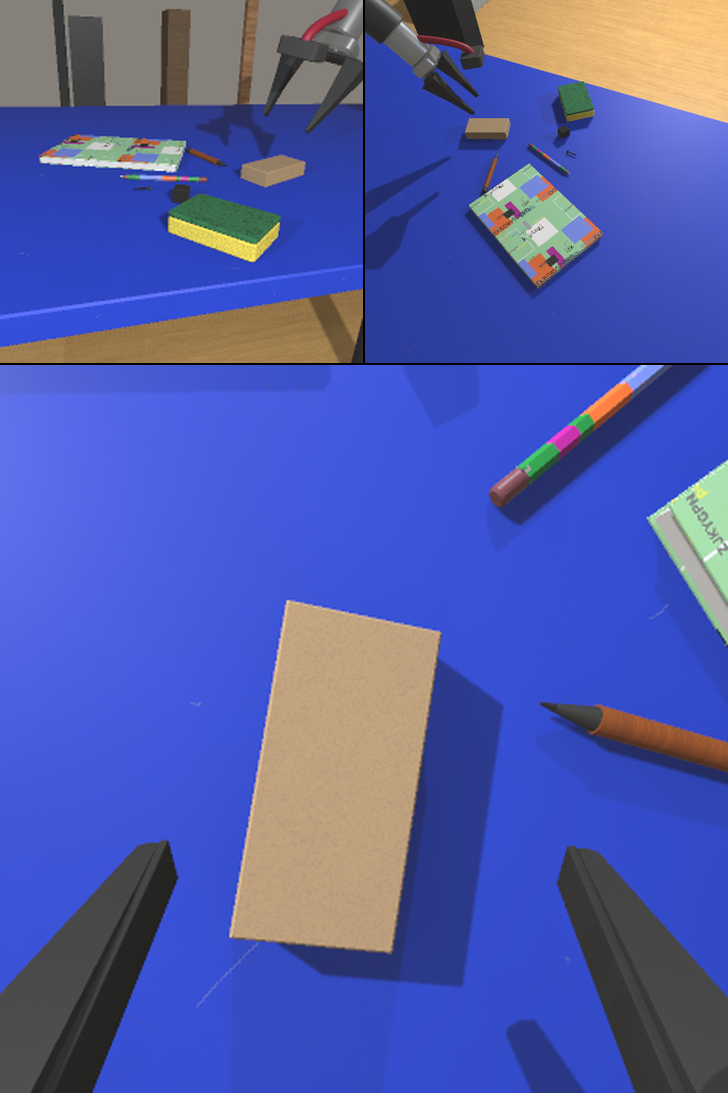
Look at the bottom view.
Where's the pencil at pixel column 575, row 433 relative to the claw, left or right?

Measured against the claw, the pencil at pixel column 575, row 433 lies right.

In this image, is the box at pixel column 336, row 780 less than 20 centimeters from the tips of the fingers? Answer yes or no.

yes

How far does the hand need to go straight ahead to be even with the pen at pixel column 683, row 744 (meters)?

Along the gripper's pointing direction, the pen at pixel column 683, row 744 lies ahead of the fingertips by 0.094 meters.

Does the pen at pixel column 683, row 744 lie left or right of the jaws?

Horizontally, the pen at pixel column 683, row 744 is offset from the gripper to the right.

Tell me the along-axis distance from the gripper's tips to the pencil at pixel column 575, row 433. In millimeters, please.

The forward distance from the fingertips along the gripper's pointing direction to the pencil at pixel column 575, row 433 is 152 millimeters.

